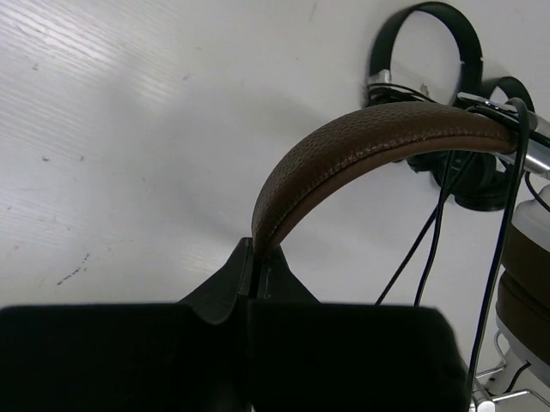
What distance is pixel (391, 39) from the camera at?
[A] 17 cm [B] 32 cm
B
Determine the distance from pixel (16, 251) to pixel (187, 194).
[A] 44 cm [B] 15 cm [C] 31 cm [D] 21 cm
B
i need the depth for pixel (187, 194)
[A] 32 cm [B] 20 cm [C] 12 cm
A
What's the as-the-crow-flies distance from pixel (304, 263) to pixel (391, 39)?
[A] 26 cm [B] 46 cm
A
Let me know the depth of pixel (377, 73).
[A] 16 cm [B] 70 cm [C] 8 cm [D] 33 cm
D
What's farther from the viewpoint: pixel (16, 251) or pixel (439, 93)?
[A] pixel (439, 93) [B] pixel (16, 251)
A
